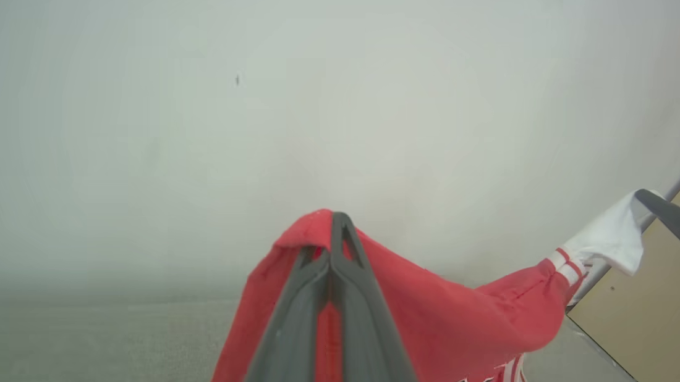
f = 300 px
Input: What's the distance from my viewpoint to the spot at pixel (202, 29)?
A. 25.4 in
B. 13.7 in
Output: B.
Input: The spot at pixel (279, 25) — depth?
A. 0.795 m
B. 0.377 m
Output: B.
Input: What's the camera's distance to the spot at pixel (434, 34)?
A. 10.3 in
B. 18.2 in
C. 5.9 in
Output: B.
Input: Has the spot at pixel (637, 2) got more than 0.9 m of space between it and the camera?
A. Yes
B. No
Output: B.
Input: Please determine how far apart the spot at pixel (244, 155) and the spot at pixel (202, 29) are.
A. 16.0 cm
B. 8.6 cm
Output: A.
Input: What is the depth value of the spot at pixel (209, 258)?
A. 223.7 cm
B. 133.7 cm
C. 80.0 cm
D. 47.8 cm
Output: D.
